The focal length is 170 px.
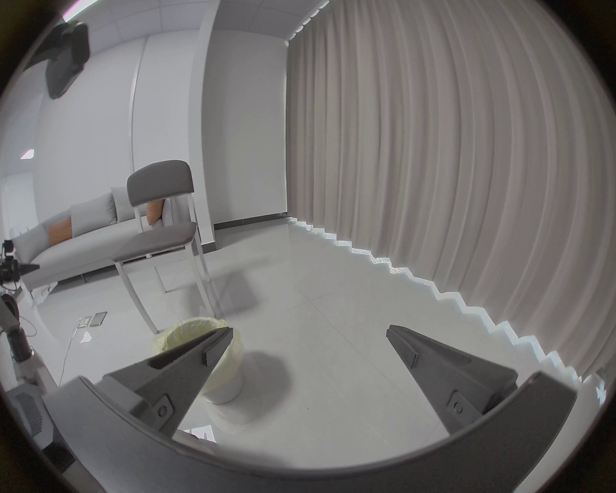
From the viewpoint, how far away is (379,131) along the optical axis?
104.3 centimetres

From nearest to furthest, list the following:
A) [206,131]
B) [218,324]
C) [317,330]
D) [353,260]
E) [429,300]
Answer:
[218,324], [317,330], [429,300], [353,260], [206,131]

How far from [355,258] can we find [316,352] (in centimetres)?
89.6

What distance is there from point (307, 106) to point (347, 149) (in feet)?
2.81

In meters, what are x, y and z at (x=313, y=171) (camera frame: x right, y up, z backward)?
(0.068, 0.856, -1.803)

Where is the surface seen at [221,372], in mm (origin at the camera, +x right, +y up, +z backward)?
(-215, -313, -327)

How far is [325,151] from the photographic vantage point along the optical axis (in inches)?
61.23

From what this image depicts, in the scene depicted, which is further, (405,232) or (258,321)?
(405,232)

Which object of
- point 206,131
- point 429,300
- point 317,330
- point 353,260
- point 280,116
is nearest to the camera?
point 317,330

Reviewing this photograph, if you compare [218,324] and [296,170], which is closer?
[218,324]

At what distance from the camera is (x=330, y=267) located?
123.6 centimetres

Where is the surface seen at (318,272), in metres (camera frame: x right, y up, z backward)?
(0.071, -0.180, -1.167)

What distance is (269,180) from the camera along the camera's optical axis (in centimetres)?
224.4

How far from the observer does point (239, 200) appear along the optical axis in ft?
6.97

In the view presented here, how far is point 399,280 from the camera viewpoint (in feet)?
3.44

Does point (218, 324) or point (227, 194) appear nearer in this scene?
point (218, 324)

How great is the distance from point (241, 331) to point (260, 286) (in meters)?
0.36

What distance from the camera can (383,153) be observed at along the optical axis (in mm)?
1015

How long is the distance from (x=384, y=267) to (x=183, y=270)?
1612 mm

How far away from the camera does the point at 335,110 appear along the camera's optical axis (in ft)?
4.23

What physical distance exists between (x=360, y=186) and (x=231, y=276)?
1200mm

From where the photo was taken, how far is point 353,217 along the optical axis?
1473mm

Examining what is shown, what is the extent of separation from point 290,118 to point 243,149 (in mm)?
753
